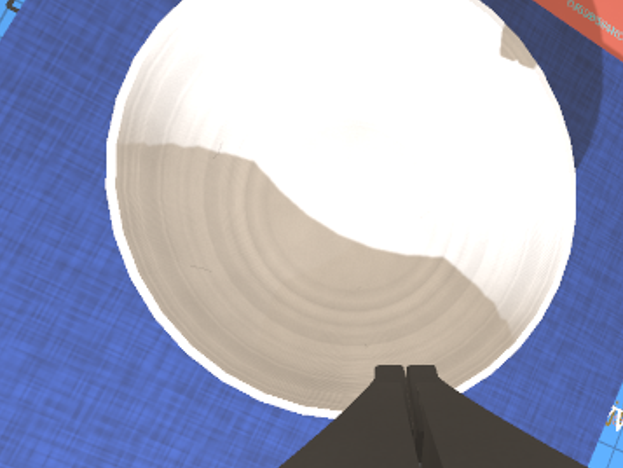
Q: How far from the camera would you say the point at 27,75 is? No need to be exact.
A: Approximately 21cm.
Q: How far back from the lens is the bowl near 339,178? No need to be exact.
A: Approximately 19cm.
Q: What's the z-distance of the point at 409,266 from the camera? No need to be exact.
A: Approximately 19cm.
Q: What depth would a depth sensor at the camera report for the point at 180,271? No need to be exact.
A: Approximately 16cm.
Q: What distance separates the point at 391,322 from the camera? No need to be exact.
A: Approximately 18cm.
Q: The point at 201,334 nearer to the lens than the point at 225,49?
A: Yes.
Q: Depth reading at the point at 150,231? No need to be exact.
A: Approximately 16cm.
